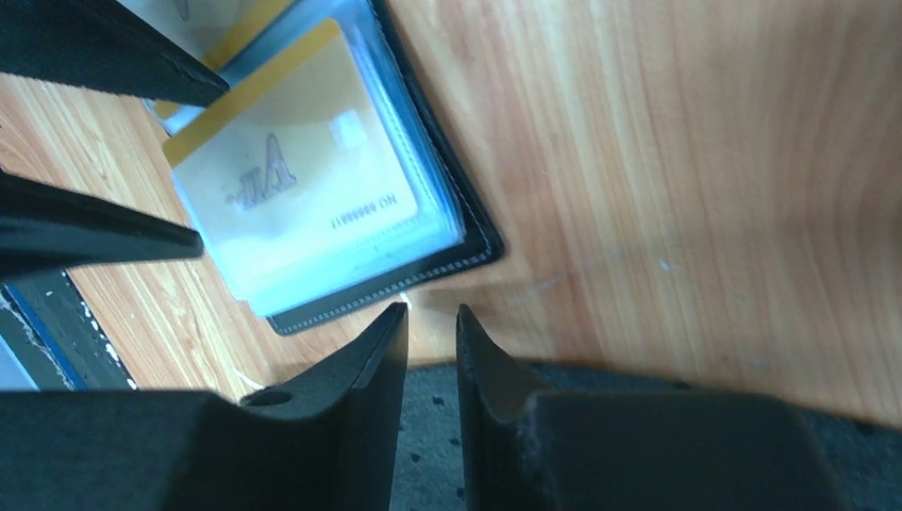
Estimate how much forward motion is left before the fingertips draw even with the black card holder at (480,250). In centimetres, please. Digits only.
0.6

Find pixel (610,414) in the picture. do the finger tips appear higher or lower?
higher

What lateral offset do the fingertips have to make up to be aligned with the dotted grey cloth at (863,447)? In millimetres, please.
right: 109

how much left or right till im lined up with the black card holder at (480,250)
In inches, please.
right: 0.6

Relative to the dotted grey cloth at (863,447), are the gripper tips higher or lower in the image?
higher

